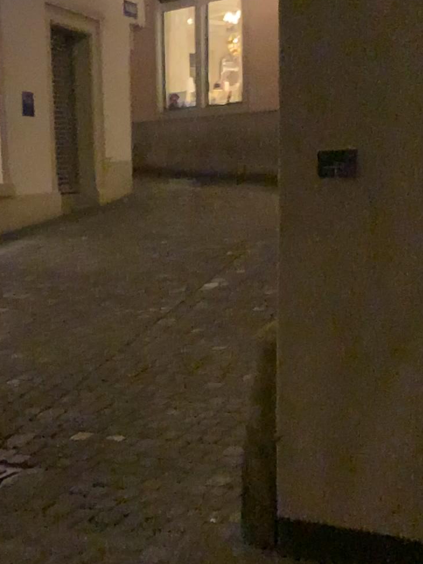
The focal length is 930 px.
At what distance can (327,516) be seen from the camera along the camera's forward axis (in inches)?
108

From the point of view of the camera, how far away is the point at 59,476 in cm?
369

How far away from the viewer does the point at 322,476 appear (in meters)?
2.73

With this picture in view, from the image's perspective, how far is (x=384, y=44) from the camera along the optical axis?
252cm

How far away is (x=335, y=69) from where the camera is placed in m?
2.57

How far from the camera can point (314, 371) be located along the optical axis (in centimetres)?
270

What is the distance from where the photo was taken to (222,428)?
13.7 ft

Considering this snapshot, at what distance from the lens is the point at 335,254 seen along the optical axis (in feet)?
8.65

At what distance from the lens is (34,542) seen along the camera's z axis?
3.07 m
